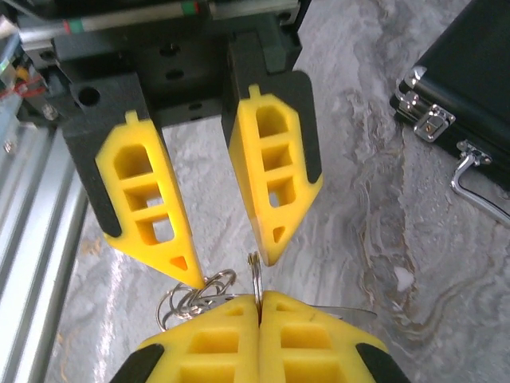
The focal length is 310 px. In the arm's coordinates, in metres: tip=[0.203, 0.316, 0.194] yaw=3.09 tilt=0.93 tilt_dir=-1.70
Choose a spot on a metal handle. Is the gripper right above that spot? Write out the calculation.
Metal handle: pixel (473, 157)
Going straight down, the gripper lands at: (236, 339)
Offset right in the picture ≈ 0.232 m
Offset up in the picture ≈ 0.159 m
Picture right, in the arm's axes = (cos(yaw), sin(yaw)) = (cos(3.09), sin(3.09)) = (-0.999, 0.052)
Picture up, in the arm's axes = (-sin(yaw), cos(yaw)) = (-0.052, -0.999)
Move = offset right · picture right + offset up · picture up = 0.232 · (-0.999, 0.052) + 0.159 · (-0.052, -0.999) = (-0.240, -0.147) m
Target = tip + move = (0.203, 0.316) + (-0.240, -0.147) = (-0.037, 0.169) m
Distance to move = √((-0.240)² + (-0.147)²) = 0.281 m
Lined up (within 0.02 m)? 0.281 ≥ 0.02, so no
